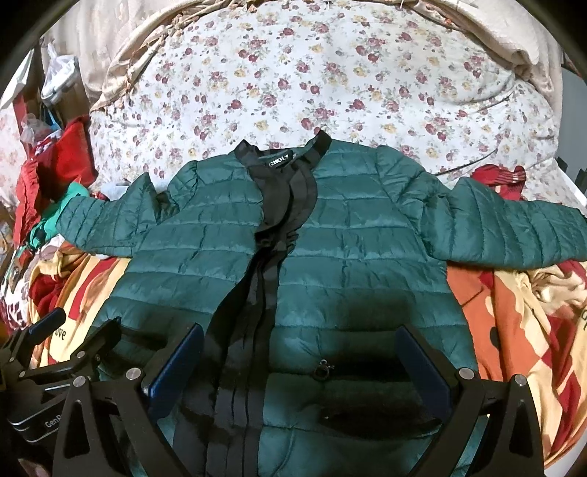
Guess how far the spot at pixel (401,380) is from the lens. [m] About 0.150m
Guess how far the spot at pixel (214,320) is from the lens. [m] About 0.191m
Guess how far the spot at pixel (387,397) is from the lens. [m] About 0.142m
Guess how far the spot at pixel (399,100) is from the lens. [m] About 0.347m
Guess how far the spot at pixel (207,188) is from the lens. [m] About 0.369m
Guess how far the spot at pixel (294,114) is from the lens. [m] About 0.380m
